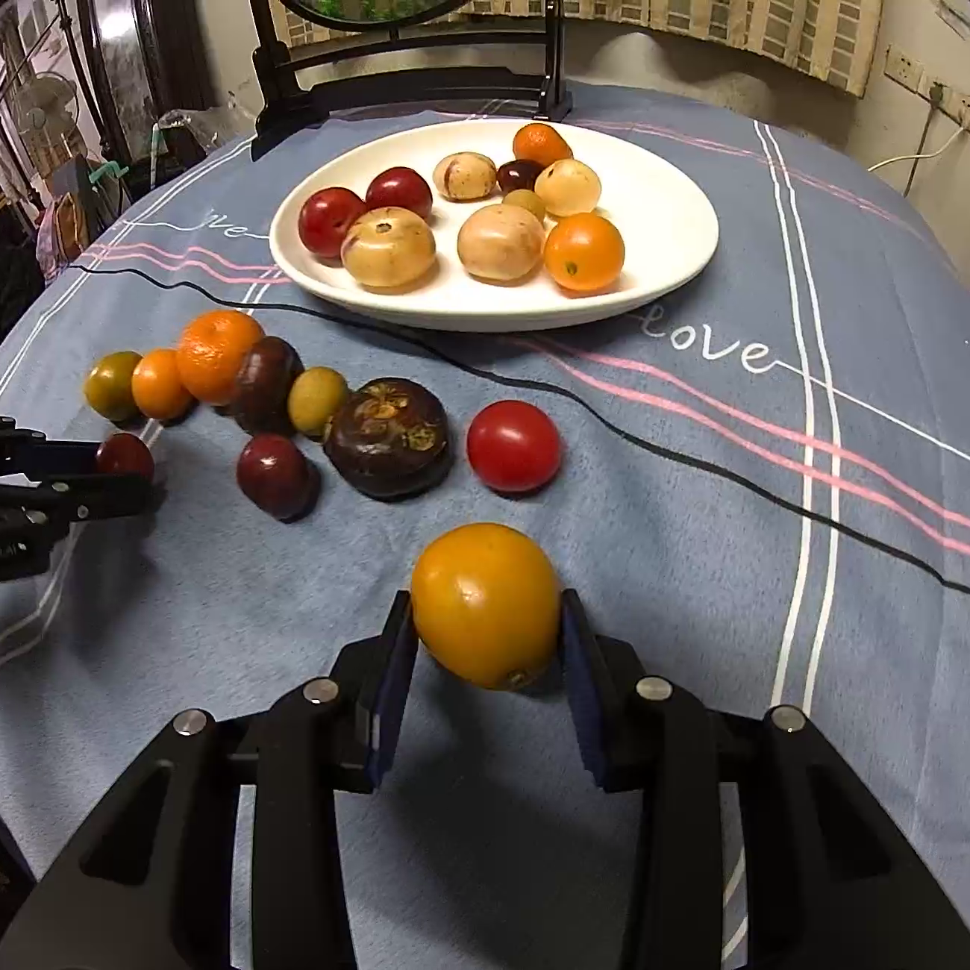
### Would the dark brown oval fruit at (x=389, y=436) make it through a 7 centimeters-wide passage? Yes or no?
Yes

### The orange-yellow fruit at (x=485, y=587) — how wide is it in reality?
Around 3 centimeters

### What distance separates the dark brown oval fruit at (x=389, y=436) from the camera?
Around 15 centimeters

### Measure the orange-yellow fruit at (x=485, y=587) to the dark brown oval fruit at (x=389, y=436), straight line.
Around 7 centimeters

